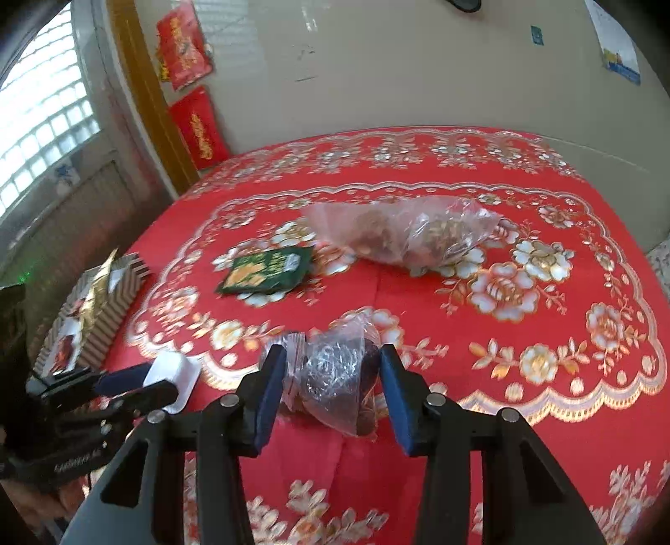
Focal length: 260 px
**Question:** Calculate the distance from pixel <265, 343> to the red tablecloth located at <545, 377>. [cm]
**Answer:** Around 19.9 cm.

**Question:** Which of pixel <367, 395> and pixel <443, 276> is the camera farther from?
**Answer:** Pixel <443, 276>.

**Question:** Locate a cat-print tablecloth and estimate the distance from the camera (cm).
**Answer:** I can't spot any cat-print tablecloth.

